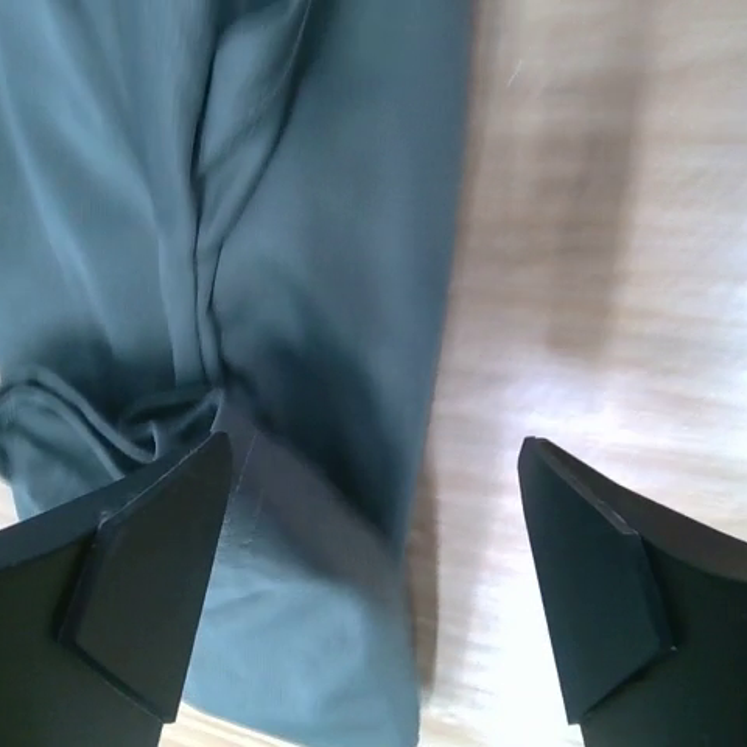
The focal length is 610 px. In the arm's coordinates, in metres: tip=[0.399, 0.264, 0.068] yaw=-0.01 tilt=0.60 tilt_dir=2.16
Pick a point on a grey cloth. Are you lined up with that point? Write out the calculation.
Grey cloth: pixel (198, 193)
Spot straight below the gripper: (423, 381)
Offset right in the picture ≈ -0.068 m
Offset up in the picture ≈ 0.054 m
Picture right, in the arm's axes = (cos(yaw), sin(yaw)) = (cos(-0.01), sin(-0.01)) = (1.000, -0.010)
Picture up, in the arm's axes = (-sin(yaw), cos(yaw)) = (0.010, 1.000)
Move = offset right × picture right + offset up × picture up = -0.068 × (1.000, -0.010) + 0.054 × (0.010, 1.000) = (-0.067, 0.055) m
New position = tip + move = (0.399, 0.264) + (-0.067, 0.055) = (0.332, 0.319) m
Distance to move = √((-0.067)² + 0.055²) = 0.087 m
Lined up (within 0.02 m)? 0.087 ≥ 0.02, so no
